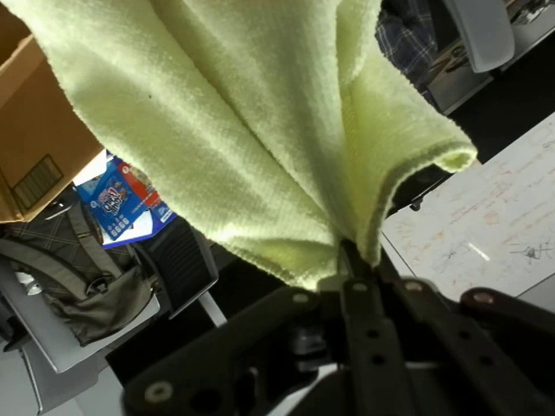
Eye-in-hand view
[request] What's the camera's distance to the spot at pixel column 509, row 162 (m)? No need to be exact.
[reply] about 2.52 m
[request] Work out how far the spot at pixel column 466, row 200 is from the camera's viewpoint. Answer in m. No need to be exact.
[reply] about 2.61 m
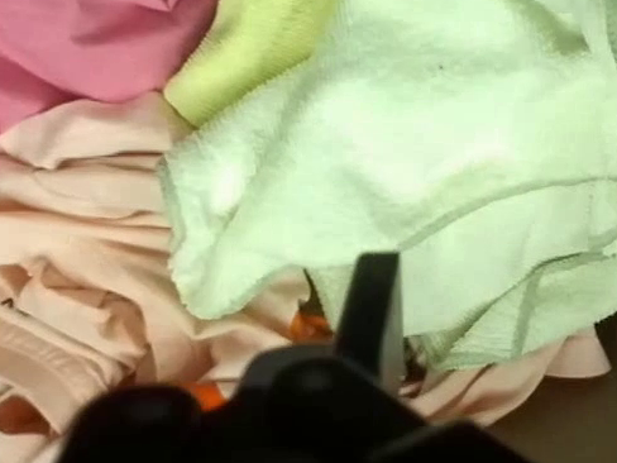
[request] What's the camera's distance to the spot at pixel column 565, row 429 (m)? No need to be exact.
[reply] about 0.41 m
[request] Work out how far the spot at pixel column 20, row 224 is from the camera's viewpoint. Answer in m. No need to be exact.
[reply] about 0.41 m
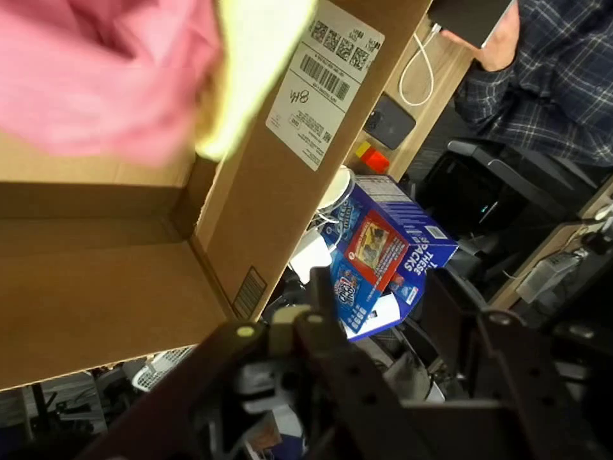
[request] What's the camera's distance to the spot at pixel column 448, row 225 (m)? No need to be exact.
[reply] about 2.62 m
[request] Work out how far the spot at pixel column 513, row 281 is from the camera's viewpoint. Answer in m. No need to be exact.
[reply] about 2.20 m
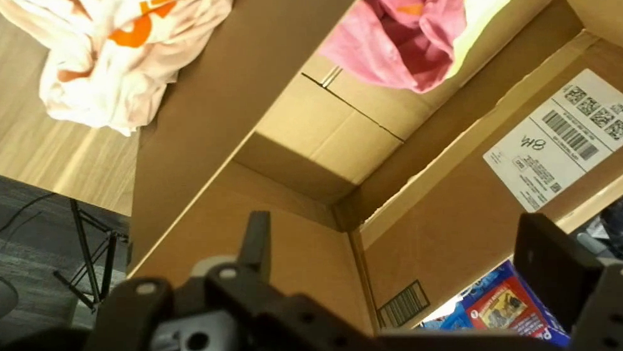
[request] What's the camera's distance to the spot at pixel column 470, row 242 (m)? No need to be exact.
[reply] about 0.56 m
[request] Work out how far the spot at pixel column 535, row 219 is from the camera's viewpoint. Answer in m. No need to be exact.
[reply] about 0.15 m
